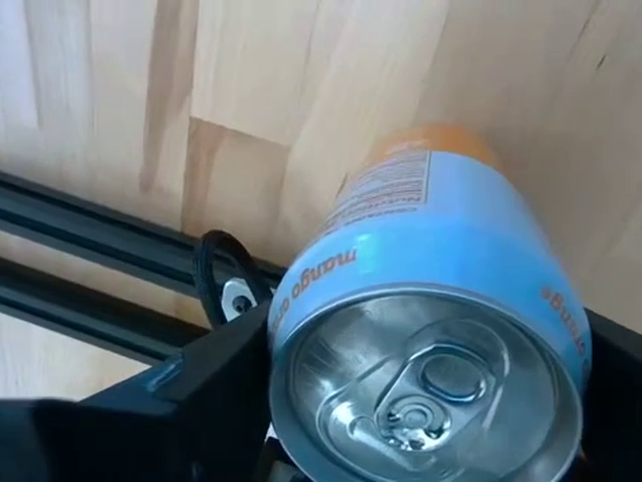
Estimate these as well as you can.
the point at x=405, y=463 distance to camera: 8.4 cm.
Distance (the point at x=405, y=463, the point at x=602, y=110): 14.1 cm.
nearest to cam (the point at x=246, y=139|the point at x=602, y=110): The point at x=602, y=110.
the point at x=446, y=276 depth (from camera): 6.7 cm.
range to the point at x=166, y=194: 21.3 cm.
